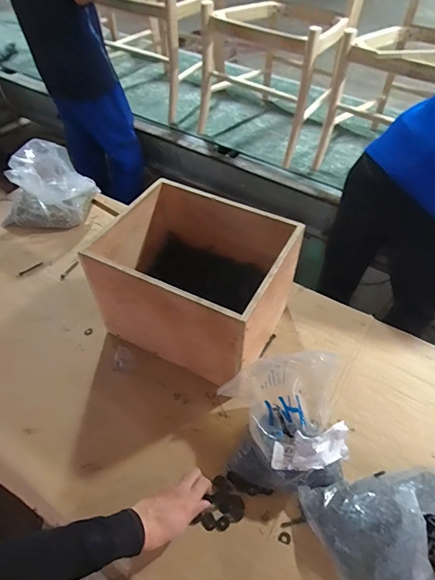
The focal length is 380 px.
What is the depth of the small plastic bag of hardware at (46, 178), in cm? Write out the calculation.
Endpoints: (14, 193), (99, 193)
Actual size ≈ 24.1 cm
Size in pixels = 99 - 14 = 85 px
Depth = focal length * actual size / size in pixels = 380 * 24.1 / 85 = 107.7 cm
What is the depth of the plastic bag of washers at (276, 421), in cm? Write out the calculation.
Endpoints: (284, 355), (284, 491)
Actual size ≈ 22.5 cm
Size in pixels = 491 - 355 = 136 px
Depth = focal length * actual size / size in pixels = 380 * 22.5 / 136 = 62.9 cm
